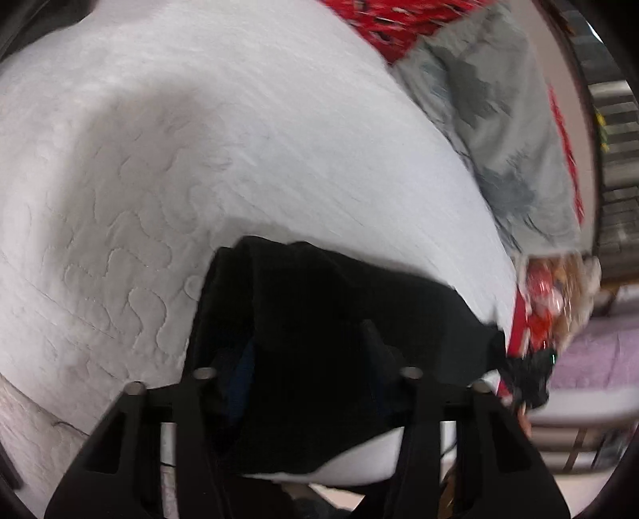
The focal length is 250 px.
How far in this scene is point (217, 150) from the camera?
0.13m

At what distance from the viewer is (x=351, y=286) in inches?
6.35

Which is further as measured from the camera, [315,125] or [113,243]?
[315,125]

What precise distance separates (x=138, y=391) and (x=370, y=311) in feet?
0.48

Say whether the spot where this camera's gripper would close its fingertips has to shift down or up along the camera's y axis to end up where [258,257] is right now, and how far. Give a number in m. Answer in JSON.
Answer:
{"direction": "up", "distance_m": 0.038}

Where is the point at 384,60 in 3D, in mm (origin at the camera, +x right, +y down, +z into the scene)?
(127, -342, 296)

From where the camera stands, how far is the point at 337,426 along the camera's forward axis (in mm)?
131

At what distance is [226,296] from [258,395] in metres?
0.06

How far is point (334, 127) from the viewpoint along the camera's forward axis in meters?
0.19

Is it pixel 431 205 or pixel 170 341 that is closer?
pixel 170 341

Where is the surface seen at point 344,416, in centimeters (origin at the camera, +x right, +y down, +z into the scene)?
(2.2, 9.8, 13.5)

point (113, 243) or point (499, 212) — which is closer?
point (113, 243)

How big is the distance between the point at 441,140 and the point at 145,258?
1.452ft

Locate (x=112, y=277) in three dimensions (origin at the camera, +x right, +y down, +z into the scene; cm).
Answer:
(-10.3, 0.7, 9.8)

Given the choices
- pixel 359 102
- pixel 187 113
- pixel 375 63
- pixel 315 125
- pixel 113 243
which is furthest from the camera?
pixel 375 63

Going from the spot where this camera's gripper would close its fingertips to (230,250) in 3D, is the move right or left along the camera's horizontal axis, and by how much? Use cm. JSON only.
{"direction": "left", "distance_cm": 4.1}

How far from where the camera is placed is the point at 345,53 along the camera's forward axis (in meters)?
0.23

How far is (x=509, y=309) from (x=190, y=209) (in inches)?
30.84

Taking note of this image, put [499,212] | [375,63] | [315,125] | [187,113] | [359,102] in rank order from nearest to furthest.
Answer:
[187,113] < [315,125] < [359,102] < [375,63] < [499,212]

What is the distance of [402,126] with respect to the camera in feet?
0.86

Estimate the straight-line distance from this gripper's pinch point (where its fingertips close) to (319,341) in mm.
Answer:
14

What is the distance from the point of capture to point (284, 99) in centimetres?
16.6

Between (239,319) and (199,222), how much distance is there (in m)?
0.06

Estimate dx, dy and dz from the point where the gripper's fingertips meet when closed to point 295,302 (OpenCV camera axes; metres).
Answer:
(-0.007, -0.013, 0.004)

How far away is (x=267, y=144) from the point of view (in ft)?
0.51

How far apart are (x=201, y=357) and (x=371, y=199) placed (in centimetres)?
17.9

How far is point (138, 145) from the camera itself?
0.344 feet
